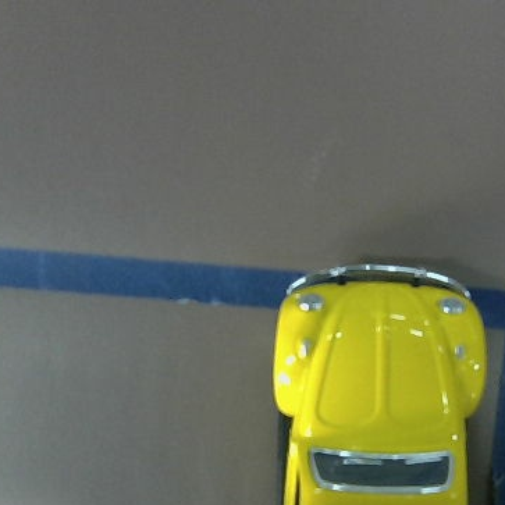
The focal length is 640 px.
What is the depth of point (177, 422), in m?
0.17
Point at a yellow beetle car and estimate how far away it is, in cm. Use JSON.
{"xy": [380, 344], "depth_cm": 13.4}
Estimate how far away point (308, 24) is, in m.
0.15
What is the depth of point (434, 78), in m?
0.16
